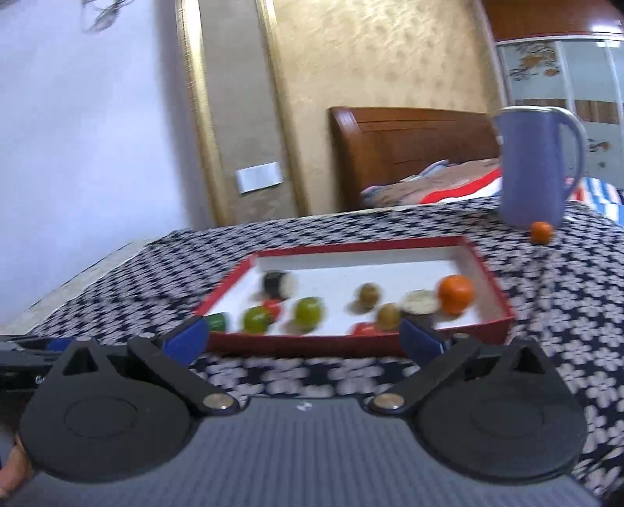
Operator: Give me the range from the camera to the matt printed floral cloth at (546, 312).
Robot: 0.20 m.
Operator: Is it the red card-like tray at (351, 345) or the spot at pixel (289, 59) that's closer to the camera?
Robot: The red card-like tray at (351, 345).
Operator: How far away from the viewer does the spot at pixel (541, 285) sit?
Robot: 0.25 m.
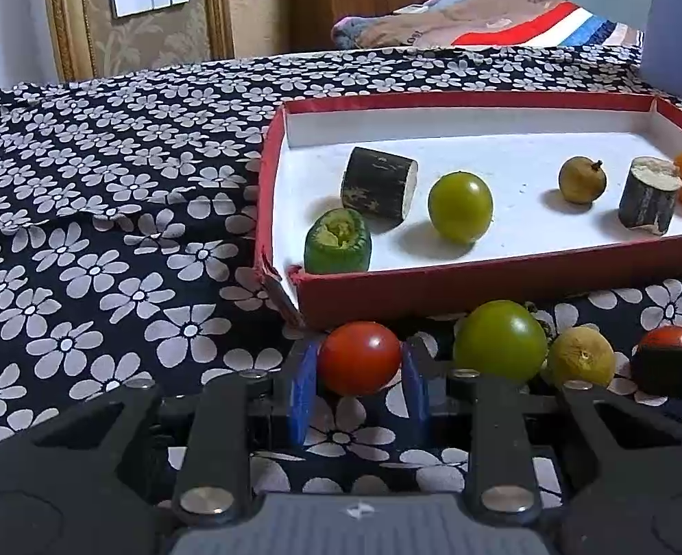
Operator: Give me the range from the camera to the paper-like tray at (556, 267).
Robot: 0.20 m.
Operator: Is it the red tomato at (360, 358) or the printed cloth at (21, 264) that's closer to the camera?
Robot: The red tomato.
Operator: How far away from the viewer does the spot at pixel (53, 269) sit?
Robot: 0.25 m.
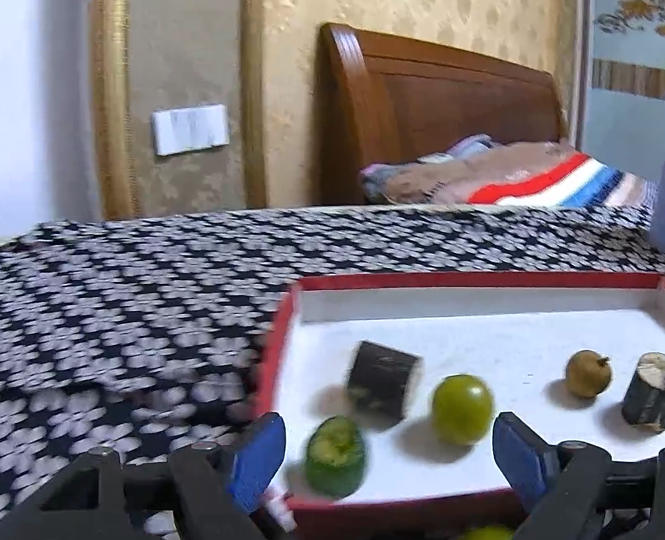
Operator: Give me the range from the camera to the flowered cloth at (99, 299).
Robot: 0.40 m.
Operator: Is it the spot at pixel (587, 192) or the round green fruit at (462, 409) that's closer to the camera?
Robot: The round green fruit at (462, 409).
Operator: How far away from the viewer does the spot at pixel (557, 86) sit?
Robot: 2.48 m.
